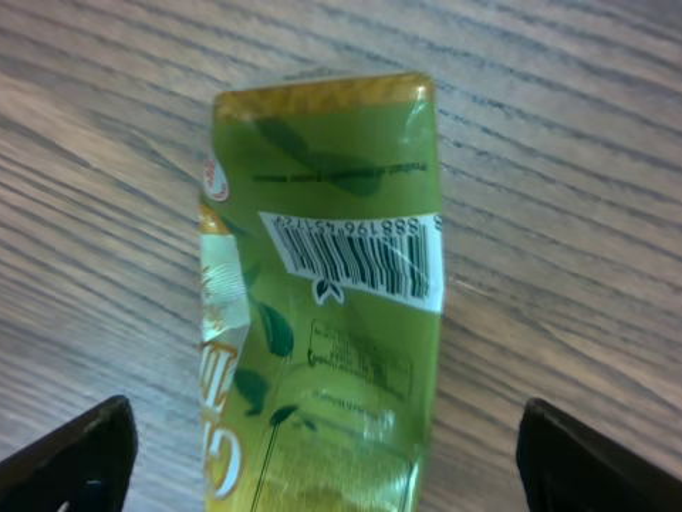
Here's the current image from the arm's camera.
How much should the claw move across and up or down to aim at the white barcode? In centimeters, please.
Right 1.1 cm, then up 3.3 cm

Teleop question: on the wrist feed, do I drive up or down to aim at the pale green packet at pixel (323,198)?
Up

How far ahead of the fingertips is the pale green packet, measured along the gripper's pointing direction? In centimeters, please.
1.5 cm

What's the remaining forward stroke to the white barcode? In centimeters, please.
1.1 cm

